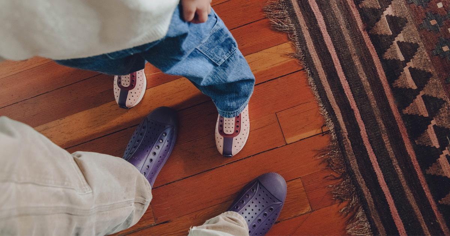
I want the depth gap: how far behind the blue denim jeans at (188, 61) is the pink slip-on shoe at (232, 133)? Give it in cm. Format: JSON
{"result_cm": 25.7}
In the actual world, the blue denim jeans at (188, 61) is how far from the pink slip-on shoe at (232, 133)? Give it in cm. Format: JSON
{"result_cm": 29.6}
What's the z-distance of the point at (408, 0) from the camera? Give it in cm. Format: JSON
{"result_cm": 77.8}
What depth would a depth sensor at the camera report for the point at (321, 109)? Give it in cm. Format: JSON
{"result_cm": 78.1}
